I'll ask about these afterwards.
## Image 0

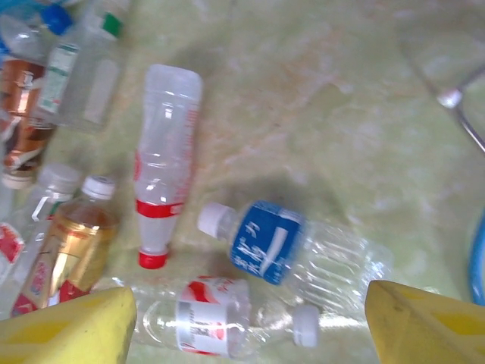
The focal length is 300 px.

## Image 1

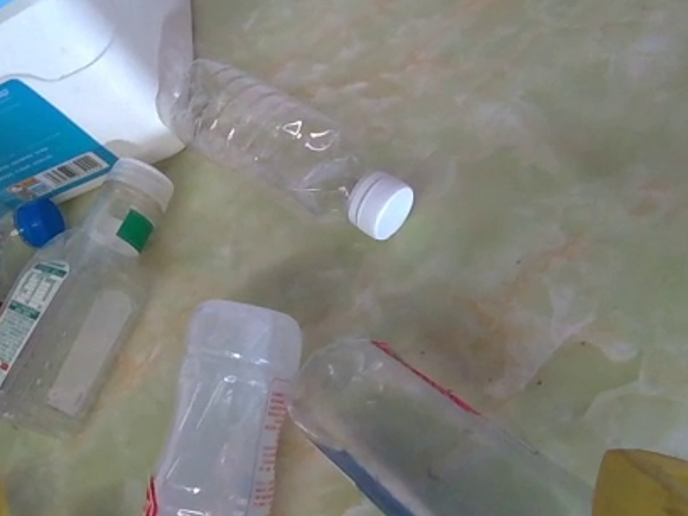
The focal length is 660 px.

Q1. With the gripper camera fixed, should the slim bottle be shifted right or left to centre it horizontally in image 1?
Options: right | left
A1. right

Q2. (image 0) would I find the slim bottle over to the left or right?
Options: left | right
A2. right

